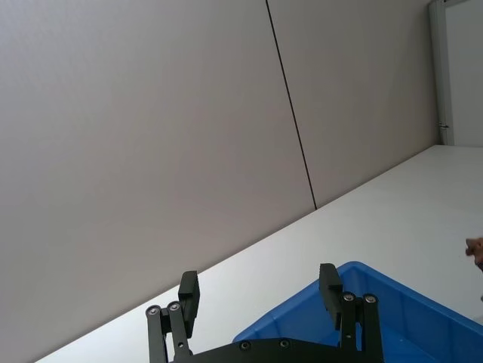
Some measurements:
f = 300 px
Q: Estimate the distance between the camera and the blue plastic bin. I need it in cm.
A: roughly 29.2 centimetres
